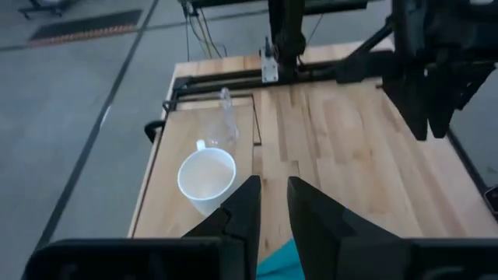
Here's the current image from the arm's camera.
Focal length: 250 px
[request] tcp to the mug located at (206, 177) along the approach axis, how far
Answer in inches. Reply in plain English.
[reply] 11.0 inches forward.
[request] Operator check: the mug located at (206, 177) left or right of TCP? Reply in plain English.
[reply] From what I can see, left.
